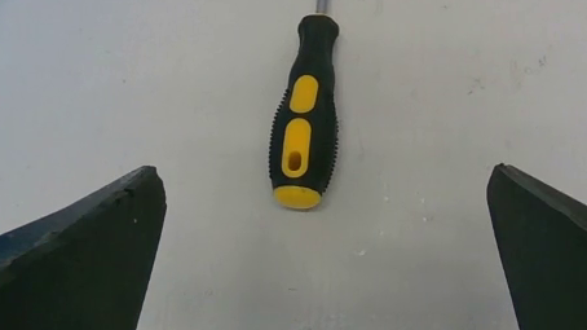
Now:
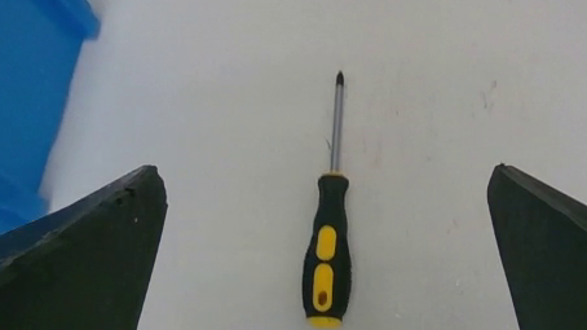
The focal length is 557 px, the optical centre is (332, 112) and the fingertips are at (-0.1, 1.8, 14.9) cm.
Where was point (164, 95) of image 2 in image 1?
out of view
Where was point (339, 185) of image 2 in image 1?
[325, 29]
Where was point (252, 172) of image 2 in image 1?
[217, 19]
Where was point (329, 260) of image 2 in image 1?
[305, 114]
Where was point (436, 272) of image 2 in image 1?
[451, 138]
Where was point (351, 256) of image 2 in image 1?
[338, 115]
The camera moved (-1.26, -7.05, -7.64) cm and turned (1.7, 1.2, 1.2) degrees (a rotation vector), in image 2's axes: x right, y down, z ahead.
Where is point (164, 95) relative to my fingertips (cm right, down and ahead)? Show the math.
Match in image 1: out of view, so can't triangulate
Depth ≈ 37.3 cm
Right of the camera = (x - centre x) · depth / focal length = (164 - 332) · 37.3 / 557 = -11.3 cm
Down from the camera = (y - centre y) · depth / focal length = (95 - 112) · 37.3 / 557 = -1.1 cm
Offset = (right, down, depth) - fingertips = (-11.3, -1.1, 37.3) - (-0.1, 1.8, 14.9) = (-11.2, -2.9, 22.4) cm
Is that point where the fingertips would close? no
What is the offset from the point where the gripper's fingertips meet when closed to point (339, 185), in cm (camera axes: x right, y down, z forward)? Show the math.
Match in image 1: (325, 29)
Lens distortion: small
Without the rotation = (325, 29) rotated by (-1.7, -1.2, -1.2) degrees = (312, 46)
Parallax in y = 46 - 185 = -139 px
Pixels from centre = 46 - 112 = -66 px
Depth = (focal length · move down - pixels from centre · move ahead) / parallax = (557 · (-7.05) - (-66) · (-7.64)) / (-139) = (-3926.85 - 504.24) / (-139) = -4431.09 / (-139) = 31.9 cm
Right of the camera = (x - centre x) · depth / focal length = (339 - 332) · 31.9 / 557 = 0.4 cm
Down from the camera = (y - centre y) · depth / focal length = (185 - 112) · 31.9 / 557 = 4.2 cm
Offset = (right, down, depth) - fingertips = (0.4, 4.2, 31.9) - (-0.1, 1.8, 14.9) = (0.5, 2.4, 17.0) cm
Is that point where the fingertips would close? no
